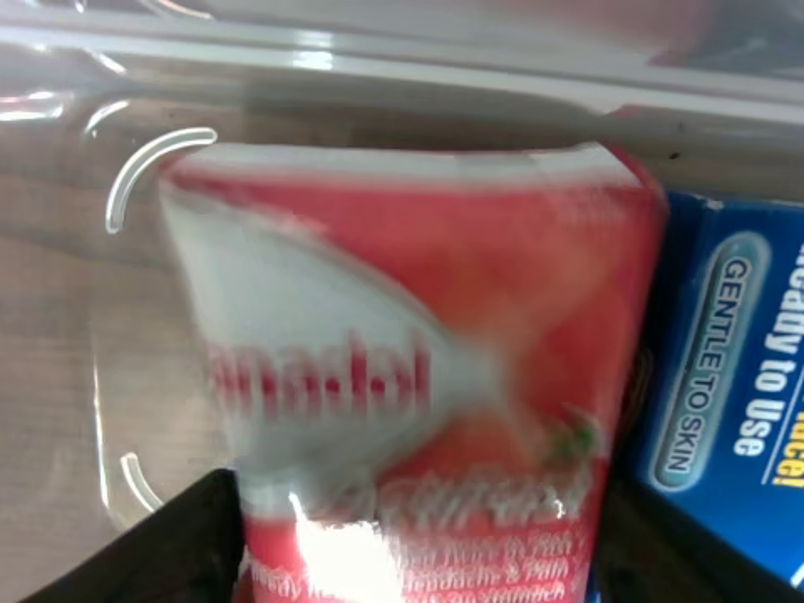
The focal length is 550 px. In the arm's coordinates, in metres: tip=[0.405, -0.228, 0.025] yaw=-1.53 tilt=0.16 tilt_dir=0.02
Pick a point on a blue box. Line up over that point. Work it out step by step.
Blue box: at (786, 438)
Going straight down, the gripper lands at: (399, 495)
Error right in the picture ≈ 0.065 m
Error up in the picture ≈ 0.012 m
Picture right, in the arm's axes = (cos(yaw), sin(yaw)) = (cos(-1.53), sin(-1.53)) = (0.041, -0.999)
Picture up, in the arm's axes = (-sin(yaw), cos(yaw)) = (0.999, 0.041)
Move = error right × picture right + error up × picture up = 0.065 × (0.041, -0.999) + 0.012 × (0.999, 0.041) = (0.015, -0.064) m
New position = tip + move = (0.405, -0.228) + (0.015, -0.064) = (0.420, -0.292) m
Distance to move = √(0.015² + (-0.064)²) = 0.066 m
Lined up before the move (within 0.02 m)? 0.066 ≥ 0.02, so no
